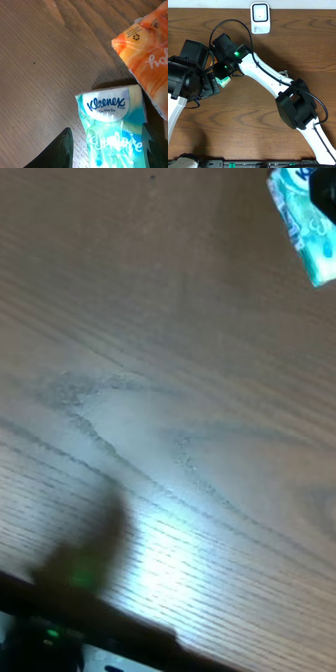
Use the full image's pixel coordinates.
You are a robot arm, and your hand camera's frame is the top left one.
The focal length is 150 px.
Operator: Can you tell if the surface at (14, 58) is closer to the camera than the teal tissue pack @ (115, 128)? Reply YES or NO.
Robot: NO
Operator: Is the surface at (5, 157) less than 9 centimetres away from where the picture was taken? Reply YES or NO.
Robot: NO
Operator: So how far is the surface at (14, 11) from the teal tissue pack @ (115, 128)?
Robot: about 177 millimetres
